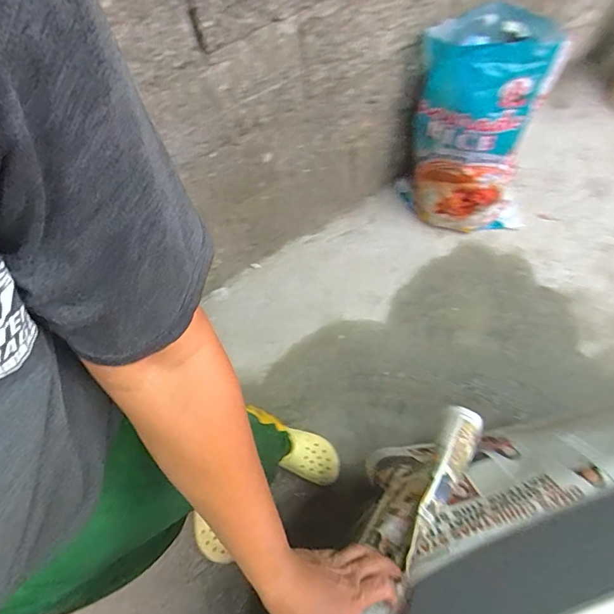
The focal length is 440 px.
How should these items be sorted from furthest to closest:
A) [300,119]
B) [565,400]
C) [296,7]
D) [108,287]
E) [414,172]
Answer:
[414,172]
[565,400]
[300,119]
[296,7]
[108,287]

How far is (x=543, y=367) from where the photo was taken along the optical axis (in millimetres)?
1307

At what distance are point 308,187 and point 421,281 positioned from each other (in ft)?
1.575

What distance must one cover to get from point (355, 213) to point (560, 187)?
711 millimetres

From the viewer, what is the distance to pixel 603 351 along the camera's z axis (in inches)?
51.52

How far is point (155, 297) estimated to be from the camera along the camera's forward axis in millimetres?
280

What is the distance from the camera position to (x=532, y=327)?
4.453 feet

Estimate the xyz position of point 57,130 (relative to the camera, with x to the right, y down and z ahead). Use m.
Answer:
(-0.102, -0.072, 0.181)

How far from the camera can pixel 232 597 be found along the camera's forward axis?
1.127 m

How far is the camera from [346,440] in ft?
4.098

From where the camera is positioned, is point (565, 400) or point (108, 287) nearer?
point (108, 287)

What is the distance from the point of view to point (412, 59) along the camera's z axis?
115.7cm

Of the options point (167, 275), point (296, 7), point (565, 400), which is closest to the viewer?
point (167, 275)

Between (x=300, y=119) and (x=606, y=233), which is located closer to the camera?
(x=300, y=119)

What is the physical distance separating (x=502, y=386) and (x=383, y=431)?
373mm

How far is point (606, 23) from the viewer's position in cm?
134.7

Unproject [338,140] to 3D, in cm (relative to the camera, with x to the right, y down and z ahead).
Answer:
(9.2, -49.0, 129.1)

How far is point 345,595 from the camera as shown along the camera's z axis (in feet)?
1.467

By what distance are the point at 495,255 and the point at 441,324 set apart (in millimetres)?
313

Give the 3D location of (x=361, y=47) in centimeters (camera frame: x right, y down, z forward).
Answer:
(13.1, -62.3, 105.2)

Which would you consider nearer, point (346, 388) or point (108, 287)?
point (108, 287)

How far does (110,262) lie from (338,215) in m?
1.394

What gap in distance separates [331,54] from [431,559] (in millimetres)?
1029
